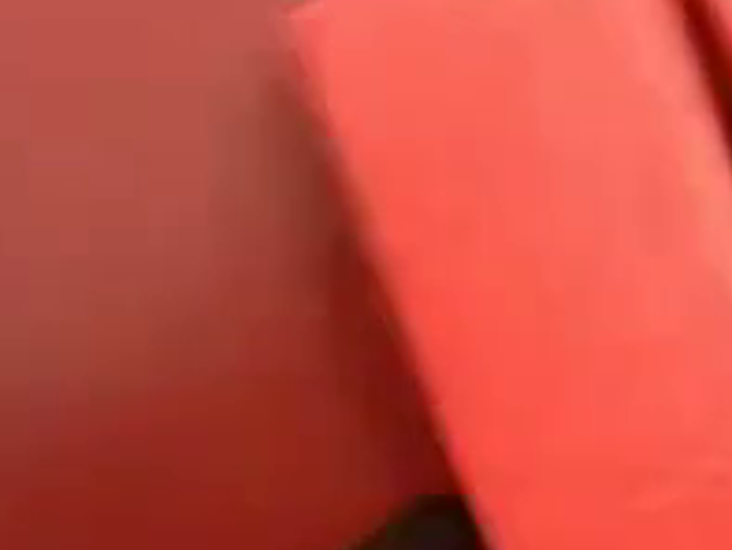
point (x=46, y=548) ↔ point (x=670, y=403) distance (inches) = 2
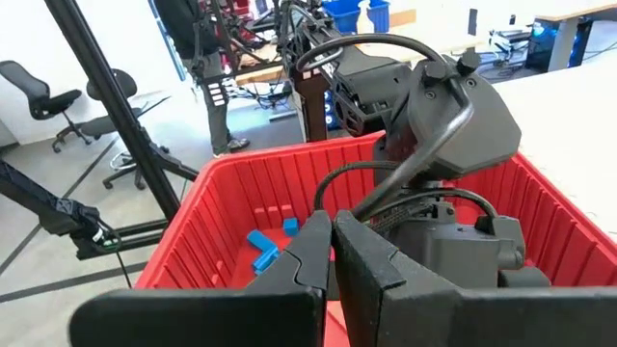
point (x=351, y=55) ↔ point (x=363, y=90) distance (inches) = 3
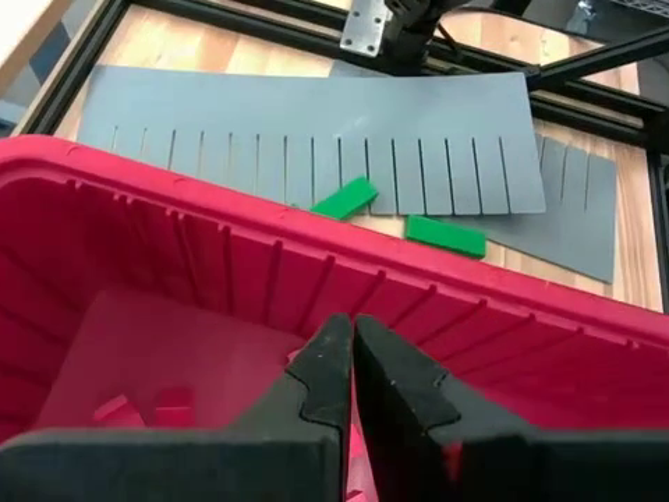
point (x=62, y=95) ↔ point (x=128, y=124) distance (inches) = 3
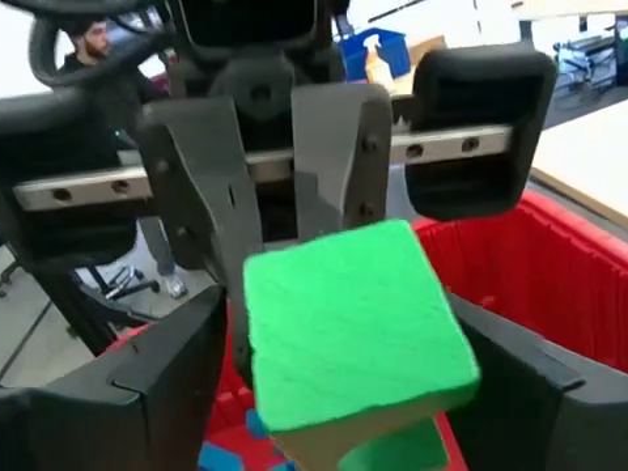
point (x=213, y=126) ↔ point (x=509, y=175) distance (inches) = 4
